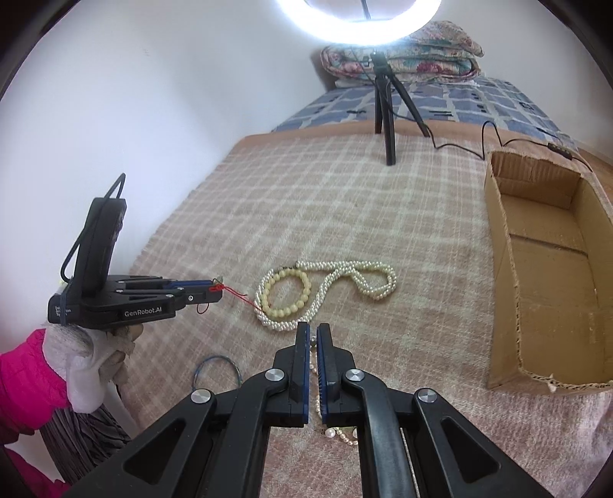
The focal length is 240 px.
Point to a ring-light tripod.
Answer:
(387,111)

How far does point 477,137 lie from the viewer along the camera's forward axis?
12.70 inches

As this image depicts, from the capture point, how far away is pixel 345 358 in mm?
86

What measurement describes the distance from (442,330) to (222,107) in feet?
2.49

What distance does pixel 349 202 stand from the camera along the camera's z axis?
0.31m

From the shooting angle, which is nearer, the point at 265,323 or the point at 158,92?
the point at 265,323

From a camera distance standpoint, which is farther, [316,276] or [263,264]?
[263,264]

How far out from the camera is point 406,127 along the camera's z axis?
16.25 inches

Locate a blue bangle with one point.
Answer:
[217,370]

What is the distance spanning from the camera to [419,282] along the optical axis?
0.21 metres

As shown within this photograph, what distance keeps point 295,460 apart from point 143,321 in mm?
167

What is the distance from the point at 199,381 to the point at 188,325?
0.08m

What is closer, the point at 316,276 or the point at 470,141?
the point at 316,276

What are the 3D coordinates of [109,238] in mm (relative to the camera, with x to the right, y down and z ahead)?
(-152, -21, 132)

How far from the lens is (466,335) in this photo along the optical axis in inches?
6.41

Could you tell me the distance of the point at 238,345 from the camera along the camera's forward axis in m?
0.24

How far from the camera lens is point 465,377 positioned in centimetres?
14.4

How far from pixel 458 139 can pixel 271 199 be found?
1.237 ft

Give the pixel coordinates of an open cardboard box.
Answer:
(548,268)

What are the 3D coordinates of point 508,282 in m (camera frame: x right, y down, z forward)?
(0.146, 0.012, 0.126)
